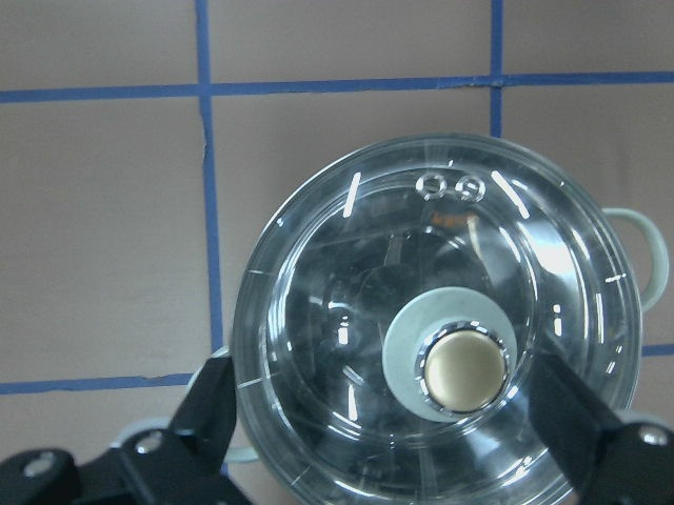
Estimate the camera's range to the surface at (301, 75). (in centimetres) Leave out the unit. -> 39.9
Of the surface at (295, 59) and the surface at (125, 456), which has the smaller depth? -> surface at (125, 456)
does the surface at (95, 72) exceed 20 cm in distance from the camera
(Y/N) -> Y.
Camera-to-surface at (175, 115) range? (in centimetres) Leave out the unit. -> 39.7
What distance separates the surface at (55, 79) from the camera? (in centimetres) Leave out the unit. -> 39.0
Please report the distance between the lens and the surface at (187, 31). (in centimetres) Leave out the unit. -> 39.3
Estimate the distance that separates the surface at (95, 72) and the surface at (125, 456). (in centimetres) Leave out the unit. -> 38.2
